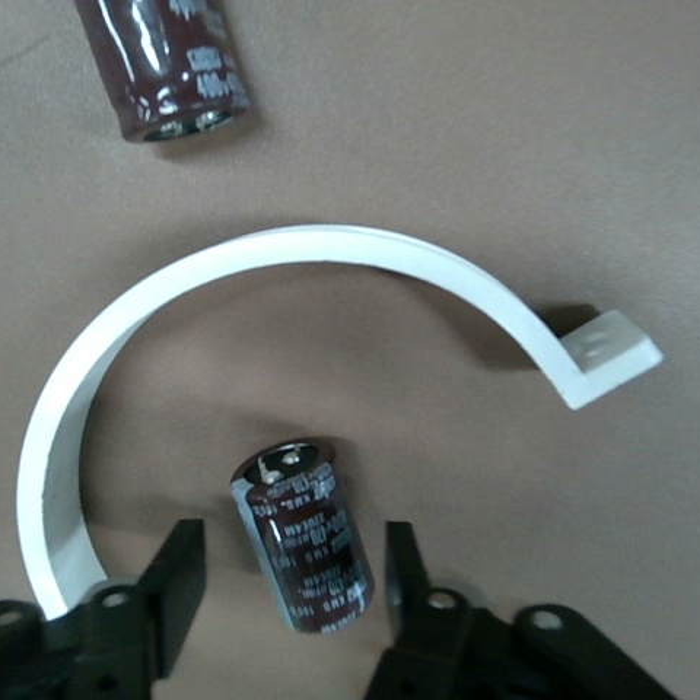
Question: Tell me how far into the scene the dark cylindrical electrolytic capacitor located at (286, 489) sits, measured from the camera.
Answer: 14.6 cm

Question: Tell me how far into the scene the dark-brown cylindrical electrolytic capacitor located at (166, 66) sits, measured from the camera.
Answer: 11.6 cm

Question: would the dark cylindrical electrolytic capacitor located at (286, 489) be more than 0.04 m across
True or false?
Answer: False

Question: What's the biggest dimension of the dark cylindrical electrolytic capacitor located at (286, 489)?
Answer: 5.2 cm

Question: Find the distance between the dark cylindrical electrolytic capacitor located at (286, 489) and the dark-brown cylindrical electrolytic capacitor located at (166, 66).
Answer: 10.1 cm

